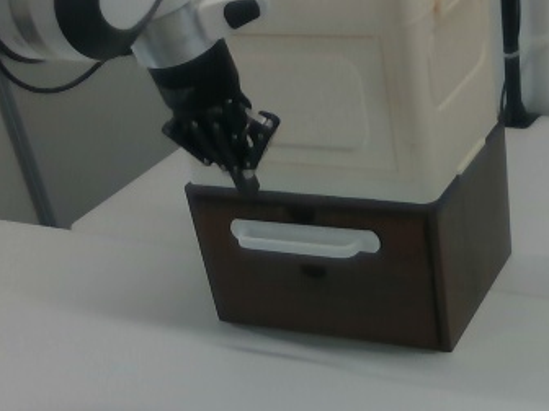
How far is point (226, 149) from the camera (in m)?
0.97
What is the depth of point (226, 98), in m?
0.92
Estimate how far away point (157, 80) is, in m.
0.91
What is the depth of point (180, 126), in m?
0.99
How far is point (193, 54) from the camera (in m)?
0.87
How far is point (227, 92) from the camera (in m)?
0.92
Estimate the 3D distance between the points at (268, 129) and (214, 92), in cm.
6.3
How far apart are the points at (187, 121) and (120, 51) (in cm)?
18.6
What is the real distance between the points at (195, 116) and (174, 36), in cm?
11.4
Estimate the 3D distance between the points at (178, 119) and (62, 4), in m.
0.25
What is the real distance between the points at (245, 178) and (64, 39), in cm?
28.7
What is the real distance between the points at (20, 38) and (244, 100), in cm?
22.8
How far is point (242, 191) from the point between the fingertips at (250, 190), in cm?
1.3
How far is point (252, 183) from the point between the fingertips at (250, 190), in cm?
2.1
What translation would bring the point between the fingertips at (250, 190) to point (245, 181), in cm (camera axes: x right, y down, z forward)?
-0.2, -0.5, -2.1
